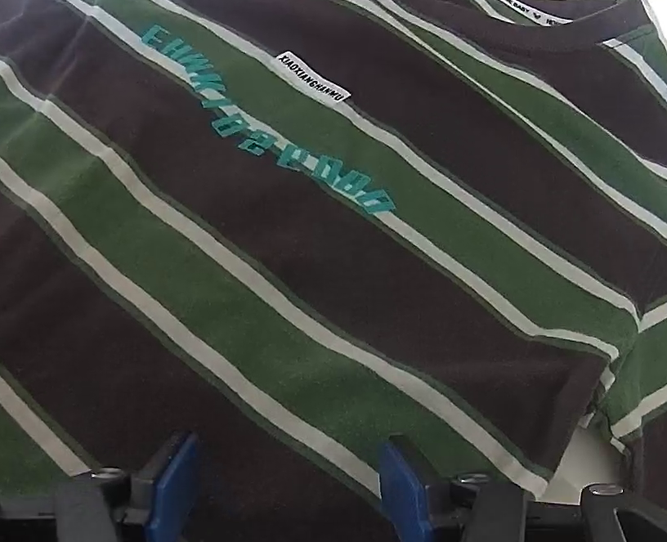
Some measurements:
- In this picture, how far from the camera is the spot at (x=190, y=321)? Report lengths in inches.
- About 7.6 inches
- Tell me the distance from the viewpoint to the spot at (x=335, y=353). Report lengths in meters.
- About 0.192 meters
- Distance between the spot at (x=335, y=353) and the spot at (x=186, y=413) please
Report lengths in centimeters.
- About 5.0 centimeters
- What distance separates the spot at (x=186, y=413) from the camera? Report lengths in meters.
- About 0.176 meters
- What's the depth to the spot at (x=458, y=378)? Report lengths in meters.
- About 0.189 meters
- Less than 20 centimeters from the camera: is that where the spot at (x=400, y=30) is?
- No
